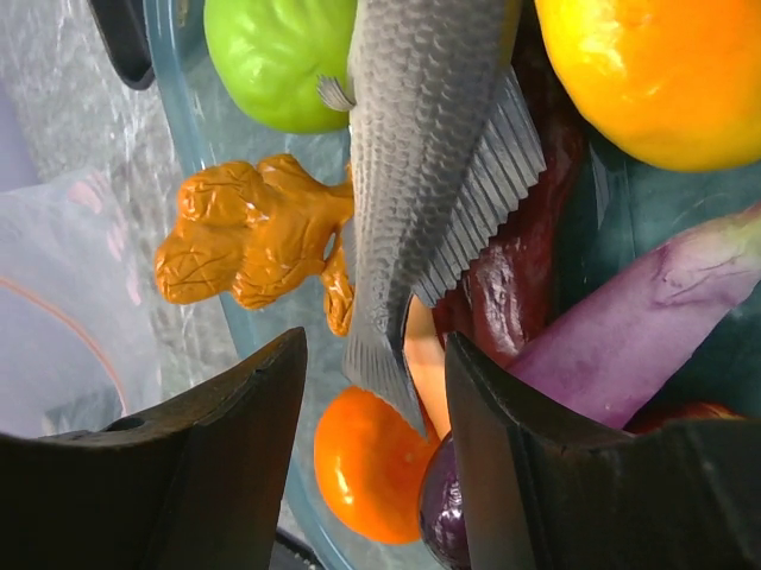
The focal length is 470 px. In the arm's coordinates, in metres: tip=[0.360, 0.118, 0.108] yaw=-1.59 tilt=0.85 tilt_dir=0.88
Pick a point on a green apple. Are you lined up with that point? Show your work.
Green apple: at (270, 46)
Going straight down, the gripper lands at: (472, 287)
Offset right in the image: about -0.068 m
Offset up in the image: about 0.090 m
Image right, in the arm's axes = (cos(yaw), sin(yaw)) = (cos(-1.59), sin(-1.59)) = (-0.019, -1.000)
Image up, in the arm's axes = (-sin(yaw), cos(yaw)) = (1.000, -0.019)
Move = offset right * image right + offset up * image up = -0.068 * (-0.019, -1.000) + 0.090 * (1.000, -0.019) = (0.091, 0.066) m
Goal = tip + move = (0.360, 0.118) + (0.091, 0.066) = (0.451, 0.184) m
Distance to move = sqrt(0.091^2 + 0.066^2) = 0.112 m
Lined up (within 0.02 m)? 0.112 >= 0.02, so no
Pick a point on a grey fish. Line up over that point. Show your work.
Grey fish: at (447, 157)
Going straight down, the gripper lands at: (472, 287)
Offset right in the image: about 0.003 m
Offset up in the image: about 0.054 m
Image right, in the arm's axes = (cos(yaw), sin(yaw)) = (cos(-1.59), sin(-1.59)) = (-0.019, -1.000)
Image up, in the arm's axes = (-sin(yaw), cos(yaw)) = (1.000, -0.019)
Move = offset right * image right + offset up * image up = 0.003 * (-0.019, -1.000) + 0.054 * (1.000, -0.019) = (0.054, -0.004) m
Goal = tip + move = (0.360, 0.118) + (0.054, -0.004) = (0.414, 0.114) m
Distance to move = sqrt(0.054^2 + (-0.004)^2) = 0.054 m
Lined up before moving (within 0.02 m)? 0.054 >= 0.02, so no
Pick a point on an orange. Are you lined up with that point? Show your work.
Orange: at (661, 74)
Going straight down, the gripper lands at: (472, 287)
Offset right in the image: about 0.057 m
Offset up in the image: about 0.078 m
Image right, in the arm's axes = (cos(yaw), sin(yaw)) = (cos(-1.59), sin(-1.59)) = (-0.019, -1.000)
Image up, in the arm's axes = (-sin(yaw), cos(yaw)) = (1.000, -0.019)
Move = offset right * image right + offset up * image up = 0.057 * (-0.019, -1.000) + 0.078 * (1.000, -0.019) = (0.077, -0.058) m
Goal = tip + move = (0.360, 0.118) + (0.077, -0.058) = (0.437, 0.060) m
Distance to move = sqrt(0.077^2 + (-0.058)^2) = 0.096 m
Lined up (within 0.02 m)? 0.096 >= 0.02, so no
